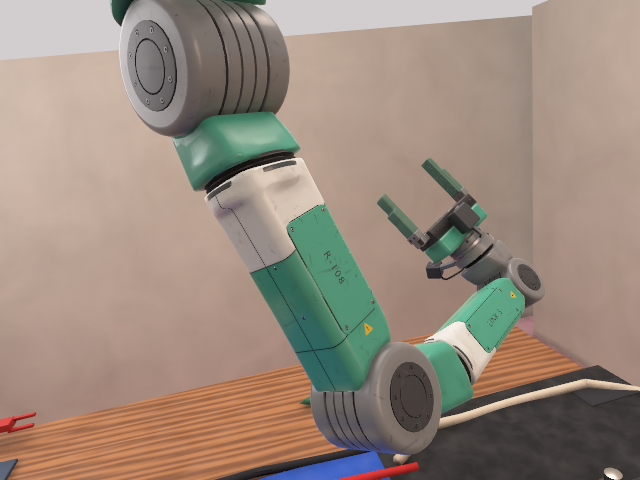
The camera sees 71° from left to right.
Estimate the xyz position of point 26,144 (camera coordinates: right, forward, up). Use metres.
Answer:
(-1.337, 2.049, 0.435)

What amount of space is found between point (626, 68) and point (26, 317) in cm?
291.0

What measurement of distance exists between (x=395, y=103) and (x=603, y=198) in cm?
109.8

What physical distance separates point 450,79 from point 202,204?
58.68 inches

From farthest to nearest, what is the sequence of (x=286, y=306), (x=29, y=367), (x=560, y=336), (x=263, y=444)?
(x=560, y=336), (x=29, y=367), (x=263, y=444), (x=286, y=306)

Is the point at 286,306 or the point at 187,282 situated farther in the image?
the point at 187,282

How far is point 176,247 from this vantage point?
2304 mm

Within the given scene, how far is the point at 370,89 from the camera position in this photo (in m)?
2.360

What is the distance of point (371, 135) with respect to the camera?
2.415 m

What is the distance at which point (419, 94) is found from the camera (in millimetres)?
2428

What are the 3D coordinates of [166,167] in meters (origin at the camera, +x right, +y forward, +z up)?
(-0.754, 2.209, 0.356)

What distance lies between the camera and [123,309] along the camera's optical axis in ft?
7.576

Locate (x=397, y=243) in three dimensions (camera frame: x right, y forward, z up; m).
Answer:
(0.446, 2.589, -0.020)

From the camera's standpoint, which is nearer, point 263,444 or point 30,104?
point 263,444

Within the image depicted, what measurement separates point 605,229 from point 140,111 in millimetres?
2201

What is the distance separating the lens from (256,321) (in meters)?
2.492

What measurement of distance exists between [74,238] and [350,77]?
5.220 feet

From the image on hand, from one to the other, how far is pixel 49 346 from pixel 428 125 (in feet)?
7.516

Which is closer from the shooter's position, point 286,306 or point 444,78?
point 286,306

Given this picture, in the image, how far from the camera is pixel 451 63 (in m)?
2.432

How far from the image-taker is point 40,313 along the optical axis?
222.0 centimetres

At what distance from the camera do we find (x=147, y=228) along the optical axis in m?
2.251

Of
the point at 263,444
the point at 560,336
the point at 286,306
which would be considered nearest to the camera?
the point at 286,306
